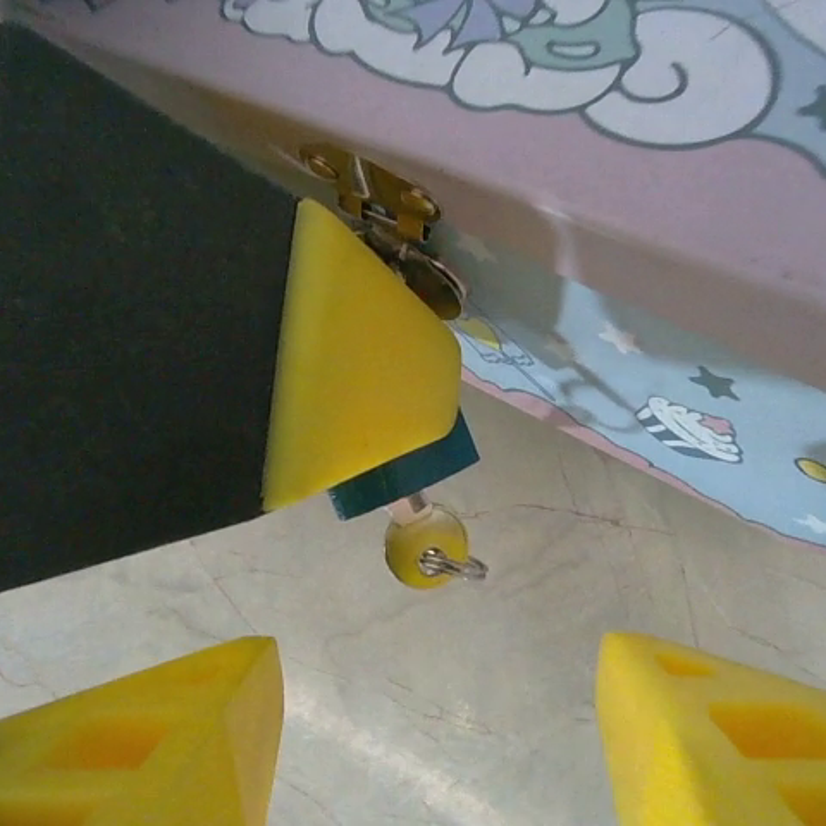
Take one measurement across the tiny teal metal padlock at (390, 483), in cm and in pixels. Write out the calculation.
Actual span ≈ 2.4 cm
Edge pixels: (338, 514), (470, 436)
Apparent span = √((470 - 338)² + (514 - 436)²) = 153 px
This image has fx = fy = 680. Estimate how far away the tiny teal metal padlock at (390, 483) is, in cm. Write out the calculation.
Depth = focal length · actual span / apparent span = 680 · 2.4 / 153 = 10.7 cm
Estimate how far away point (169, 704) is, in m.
0.073
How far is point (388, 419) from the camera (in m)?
0.089
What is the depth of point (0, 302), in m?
0.065
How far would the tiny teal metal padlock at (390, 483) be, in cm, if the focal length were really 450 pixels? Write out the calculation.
Depth = focal length · actual span / apparent span = 450 · 2.4 / 153 = 7.1 cm
